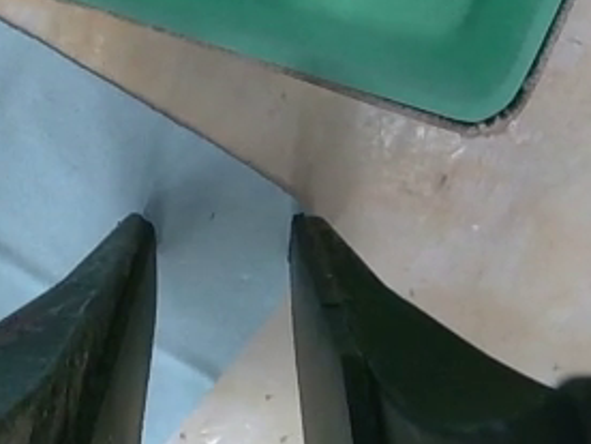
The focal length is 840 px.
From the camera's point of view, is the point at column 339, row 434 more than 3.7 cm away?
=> Yes.
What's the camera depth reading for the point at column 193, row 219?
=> 15.1 cm.
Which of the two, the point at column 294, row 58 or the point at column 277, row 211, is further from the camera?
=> The point at column 277, row 211.
